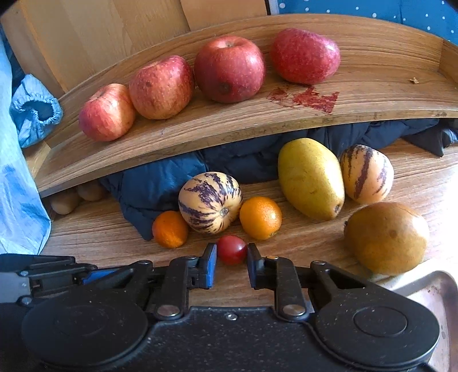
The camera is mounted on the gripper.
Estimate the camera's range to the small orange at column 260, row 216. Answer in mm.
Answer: roughly 158 mm
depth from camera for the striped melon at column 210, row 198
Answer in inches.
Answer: roughly 6.2 in
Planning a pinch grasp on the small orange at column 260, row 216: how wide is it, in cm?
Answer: roughly 3.2 cm
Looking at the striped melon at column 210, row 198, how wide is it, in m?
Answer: roughly 0.049 m
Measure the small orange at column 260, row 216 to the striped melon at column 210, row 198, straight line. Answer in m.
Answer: roughly 0.039 m
